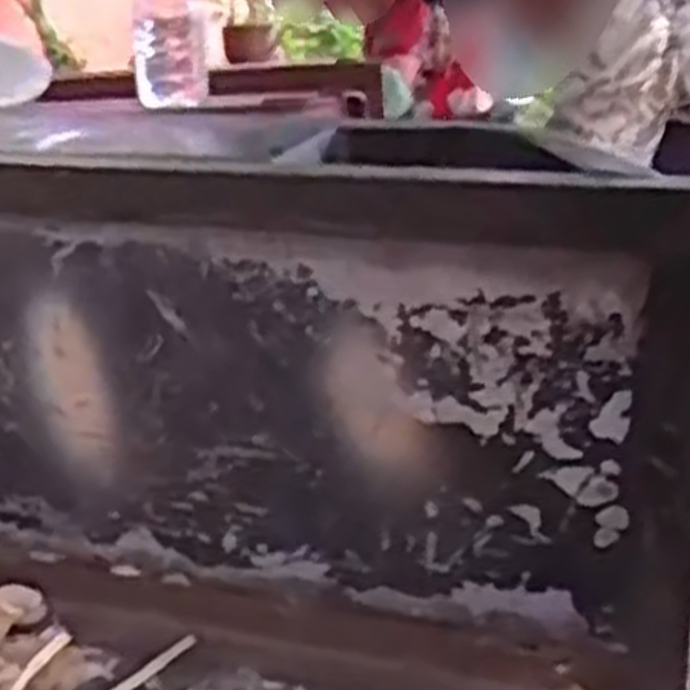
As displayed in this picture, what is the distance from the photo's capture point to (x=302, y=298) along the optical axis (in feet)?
1.64

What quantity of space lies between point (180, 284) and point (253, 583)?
0.519 feet

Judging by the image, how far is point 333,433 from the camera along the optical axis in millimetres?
519

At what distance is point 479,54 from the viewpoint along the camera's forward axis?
1581 millimetres

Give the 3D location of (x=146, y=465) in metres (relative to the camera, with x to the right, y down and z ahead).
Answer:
(-0.097, 0.059, 0.565)

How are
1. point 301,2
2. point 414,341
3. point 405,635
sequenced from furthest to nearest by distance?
point 301,2, point 405,635, point 414,341

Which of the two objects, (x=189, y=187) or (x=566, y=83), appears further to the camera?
(x=566, y=83)

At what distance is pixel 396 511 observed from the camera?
0.52 metres

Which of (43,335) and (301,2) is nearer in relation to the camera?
(43,335)

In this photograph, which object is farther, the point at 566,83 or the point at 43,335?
the point at 566,83

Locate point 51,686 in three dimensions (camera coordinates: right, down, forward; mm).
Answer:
(-145, 168, 570)

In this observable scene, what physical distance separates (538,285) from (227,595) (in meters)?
0.24

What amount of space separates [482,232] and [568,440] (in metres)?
0.09

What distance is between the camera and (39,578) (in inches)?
24.38

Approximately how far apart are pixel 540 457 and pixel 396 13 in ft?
6.84

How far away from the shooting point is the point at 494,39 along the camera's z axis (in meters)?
1.51

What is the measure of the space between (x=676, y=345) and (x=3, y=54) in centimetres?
135.8

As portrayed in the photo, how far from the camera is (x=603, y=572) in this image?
0.50 meters

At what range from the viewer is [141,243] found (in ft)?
1.72

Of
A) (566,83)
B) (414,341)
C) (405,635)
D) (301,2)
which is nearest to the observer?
(414,341)

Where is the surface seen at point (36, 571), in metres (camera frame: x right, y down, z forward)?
(-0.165, 0.121, 0.620)

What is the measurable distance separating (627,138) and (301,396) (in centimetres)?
80.2

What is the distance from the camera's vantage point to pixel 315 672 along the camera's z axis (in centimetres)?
58.5
